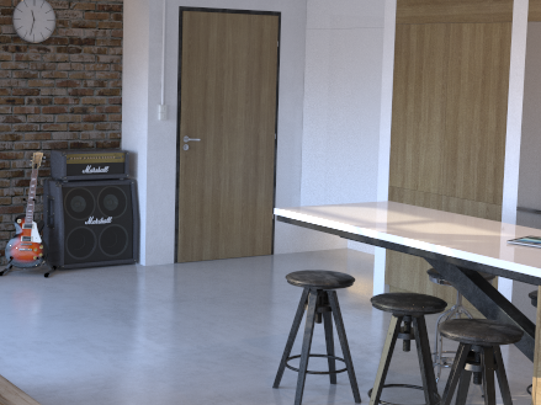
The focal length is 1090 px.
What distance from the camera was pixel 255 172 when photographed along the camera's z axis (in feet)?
31.0

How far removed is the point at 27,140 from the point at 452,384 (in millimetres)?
5123

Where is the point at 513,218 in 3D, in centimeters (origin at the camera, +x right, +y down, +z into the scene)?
(153, 10, 694)

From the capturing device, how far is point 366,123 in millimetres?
8950

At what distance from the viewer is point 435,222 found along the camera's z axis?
18.6ft

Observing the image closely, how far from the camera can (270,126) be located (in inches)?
373

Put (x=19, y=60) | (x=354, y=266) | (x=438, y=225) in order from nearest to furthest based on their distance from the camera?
(x=438, y=225), (x=19, y=60), (x=354, y=266)

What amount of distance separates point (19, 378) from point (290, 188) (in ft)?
14.2

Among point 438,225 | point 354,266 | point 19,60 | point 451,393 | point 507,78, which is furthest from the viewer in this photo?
point 354,266

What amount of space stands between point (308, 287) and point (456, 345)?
170 cm

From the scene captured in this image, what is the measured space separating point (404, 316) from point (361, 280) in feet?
11.9

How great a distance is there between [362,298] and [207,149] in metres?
2.02

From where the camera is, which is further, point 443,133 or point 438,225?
point 443,133

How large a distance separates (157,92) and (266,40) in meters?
1.14

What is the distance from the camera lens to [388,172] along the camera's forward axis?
7.92 meters

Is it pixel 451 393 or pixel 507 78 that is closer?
pixel 451 393

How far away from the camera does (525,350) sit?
5.02 m

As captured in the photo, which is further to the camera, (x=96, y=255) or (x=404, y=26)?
(x=96, y=255)

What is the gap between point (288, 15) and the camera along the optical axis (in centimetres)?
946

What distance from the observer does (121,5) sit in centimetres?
907

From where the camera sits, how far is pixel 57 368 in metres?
5.98

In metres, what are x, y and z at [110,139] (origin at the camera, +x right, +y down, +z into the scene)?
(-1.35, -0.53, 9.16)

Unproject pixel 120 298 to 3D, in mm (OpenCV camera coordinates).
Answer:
(-1069, 682, 7749)
